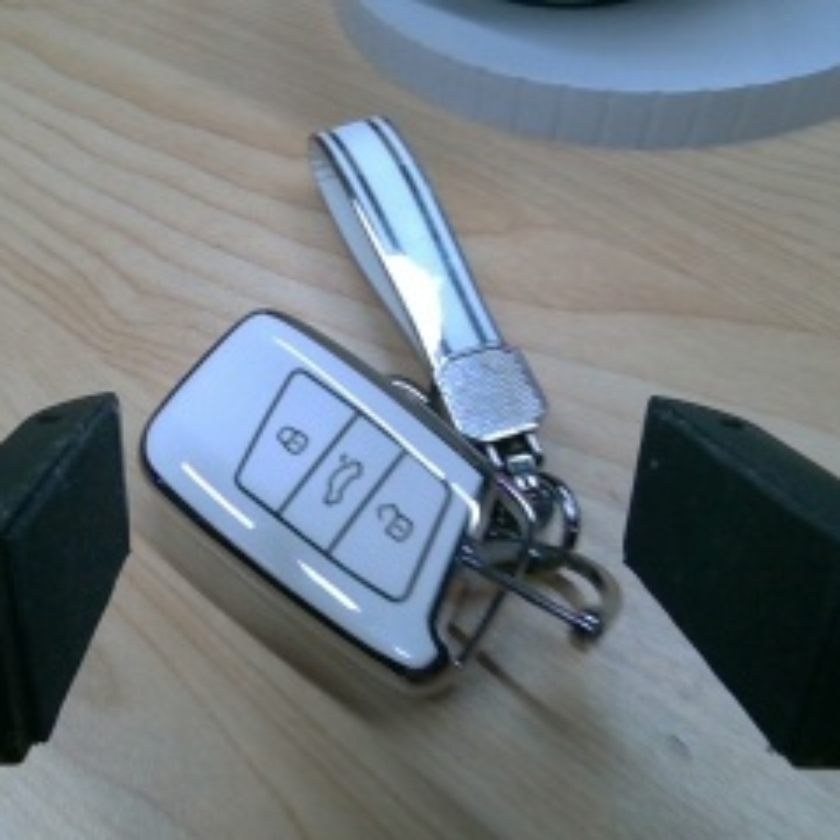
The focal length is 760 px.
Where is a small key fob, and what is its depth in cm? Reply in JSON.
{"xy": [320, 474], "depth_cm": 12.0}
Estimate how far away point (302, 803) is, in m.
0.114
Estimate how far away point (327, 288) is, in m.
0.167
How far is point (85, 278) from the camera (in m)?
0.176
